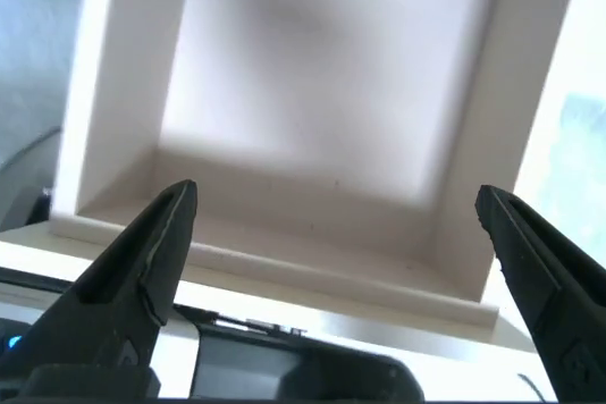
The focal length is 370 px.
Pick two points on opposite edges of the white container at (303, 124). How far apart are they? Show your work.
Actual span ≈ 34.6 cm
Edge pixels: (70, 84), (519, 162)
Span in pixels = √((519 - 70)² + (162 - 84)²) = 456 px
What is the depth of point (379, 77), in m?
0.415
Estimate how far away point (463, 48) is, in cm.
40.7
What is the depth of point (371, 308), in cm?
28.6
